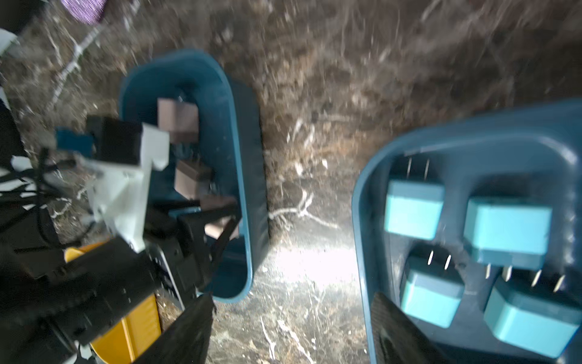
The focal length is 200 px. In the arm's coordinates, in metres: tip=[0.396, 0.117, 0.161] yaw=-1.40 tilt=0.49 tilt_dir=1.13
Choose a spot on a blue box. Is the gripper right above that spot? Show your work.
Blue box: at (528, 308)
Going straight down, the gripper lands at: (342, 210)
Gap right in the image ≈ 0.147 m
Gap up in the image ≈ -0.048 m
Image right, in the arm's axes = (cos(yaw), sin(yaw)) = (cos(-1.40), sin(-1.40)) = (0.170, -0.985)
Image up, in the arm's axes = (-sin(yaw), cos(yaw)) = (0.985, 0.170)
Move = gap right × image right + gap up × image up = 0.147 × (0.170, -0.985) + (-0.048) × (0.985, 0.170) = (-0.022, -0.153) m
Goal = tip + move = (0.396, 0.117) + (-0.022, -0.153) = (0.374, -0.036) m
Length of the move = √((-0.022)² + (-0.153)²) = 0.155 m
Lined up (within 0.02 m)? 0.155 ≥ 0.02, so no
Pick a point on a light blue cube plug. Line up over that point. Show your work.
Light blue cube plug: at (415, 199)
Going straight down, the gripper lands at: (342, 210)
Gap right in the image ≈ 0.063 m
Gap up in the image ≈ 0.026 m
Image right, in the arm's axes = (cos(yaw), sin(yaw)) = (cos(-1.40), sin(-1.40)) = (0.170, -0.985)
Image up, in the arm's axes = (-sin(yaw), cos(yaw)) = (0.985, 0.170)
Move = gap right × image right + gap up × image up = 0.063 × (0.170, -0.985) + 0.026 × (0.985, 0.170) = (0.036, -0.058) m
Goal = tip + move = (0.396, 0.117) + (0.036, -0.058) = (0.432, 0.059) m
Length of the move = √(0.036² + (-0.058)²) = 0.068 m
Lined up already (within 0.02 m)? 0.068 ≥ 0.02, so no
